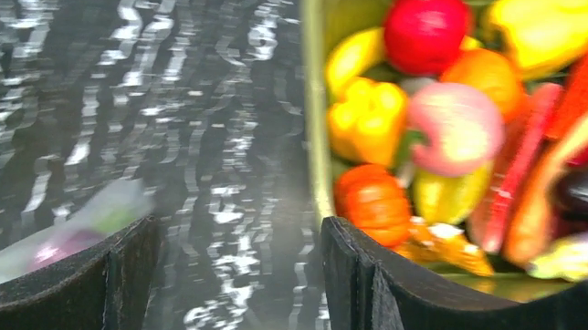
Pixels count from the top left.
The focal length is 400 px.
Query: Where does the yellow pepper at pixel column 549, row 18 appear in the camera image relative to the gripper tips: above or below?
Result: above
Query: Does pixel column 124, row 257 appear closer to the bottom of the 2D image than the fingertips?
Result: yes
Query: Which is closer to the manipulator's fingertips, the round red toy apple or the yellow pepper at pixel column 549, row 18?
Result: round red toy apple
